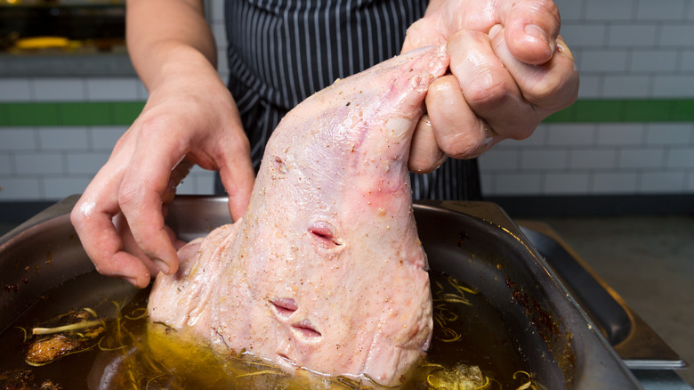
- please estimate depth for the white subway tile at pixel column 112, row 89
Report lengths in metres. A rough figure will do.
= 2.1
